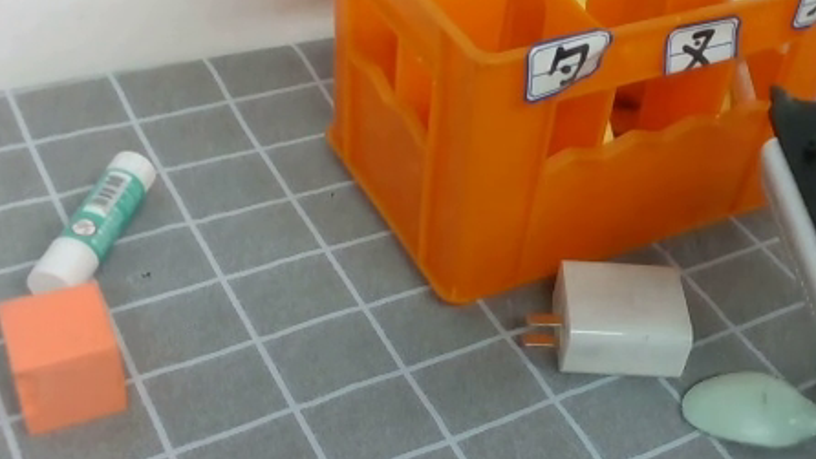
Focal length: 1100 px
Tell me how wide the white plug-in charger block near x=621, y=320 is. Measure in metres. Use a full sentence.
For the white plug-in charger block near x=621, y=320, the width is 0.067 m.

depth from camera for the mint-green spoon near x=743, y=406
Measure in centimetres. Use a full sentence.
From the lens, the mint-green spoon near x=743, y=406 is about 46.7 cm away.

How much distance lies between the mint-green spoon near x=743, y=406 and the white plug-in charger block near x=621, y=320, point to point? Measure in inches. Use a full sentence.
In the real scene, the mint-green spoon near x=743, y=406 and the white plug-in charger block near x=621, y=320 are separated by 2.5 in, point to point.

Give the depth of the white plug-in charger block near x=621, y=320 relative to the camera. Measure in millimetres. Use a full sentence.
The white plug-in charger block near x=621, y=320 has a depth from the camera of 465 mm.

